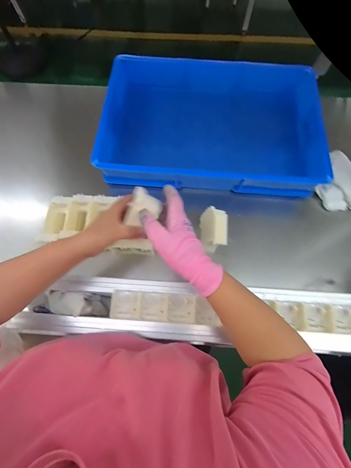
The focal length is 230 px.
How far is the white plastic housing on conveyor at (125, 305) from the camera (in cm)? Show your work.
Edge pixels: (110, 305), (140, 305)
True size ≈ 5.7 cm
Size in the image = 140 − 110 = 30 px
Distance = focal length × true size / size in the image = 230 × 5.7 / 30 = 43.7 cm
